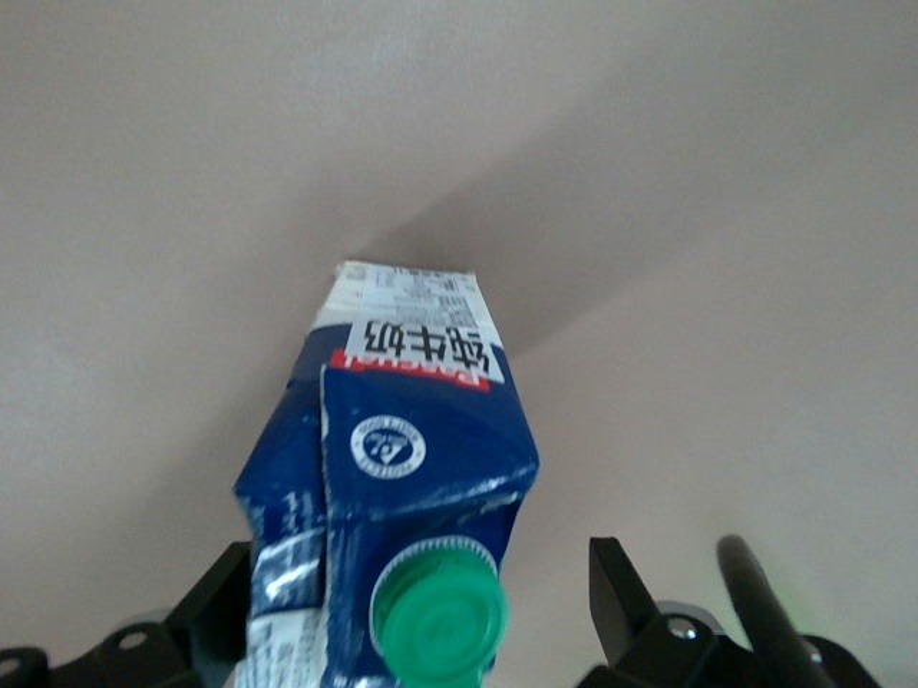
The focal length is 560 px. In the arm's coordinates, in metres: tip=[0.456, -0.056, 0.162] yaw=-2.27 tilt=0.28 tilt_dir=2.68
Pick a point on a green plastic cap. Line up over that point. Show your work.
Green plastic cap: pixel (438, 612)
Where the gripper would land: (425, 548)
Gap right in the picture ≈ 0.002 m
Gap up in the picture ≈ 0.016 m (measured in the arm's xy plane; from this camera angle, the point appears below the landing spot)
Picture right, in the arm's axes = (cos(yaw), sin(yaw)) = (cos(-2.27), sin(-2.27)) = (-0.644, -0.765)
Picture up, in the arm's axes = (-sin(yaw), cos(yaw)) = (0.765, -0.644)
Move = gap right × picture right + gap up × picture up = 0.002 × (-0.644, -0.765) + 0.016 × (0.765, -0.644) = (0.011, -0.012) m
Target = tip + move = (0.456, -0.056) + (0.011, -0.012) = (0.467, -0.068) m
Distance to move = √(0.011² + (-0.012)²) = 0.016 m
Lined up before moving (within 0.02 m)? 0.016 < 0.02, so yes
